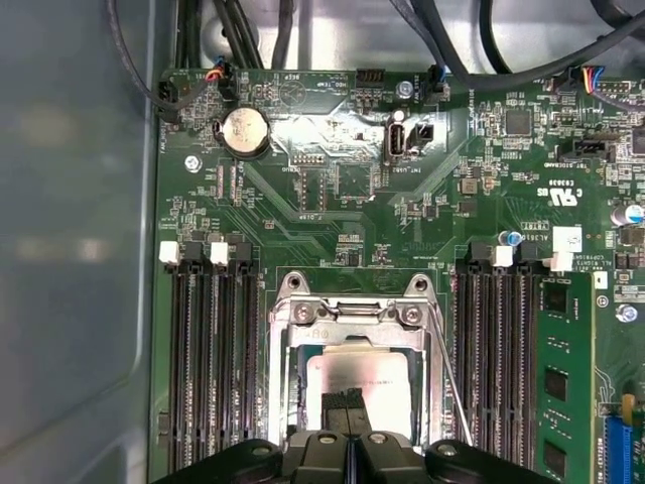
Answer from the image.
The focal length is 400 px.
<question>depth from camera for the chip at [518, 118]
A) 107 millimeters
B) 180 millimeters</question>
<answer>B) 180 millimeters</answer>
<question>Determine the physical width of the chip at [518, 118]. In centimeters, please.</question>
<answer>1.2 centimeters.</answer>
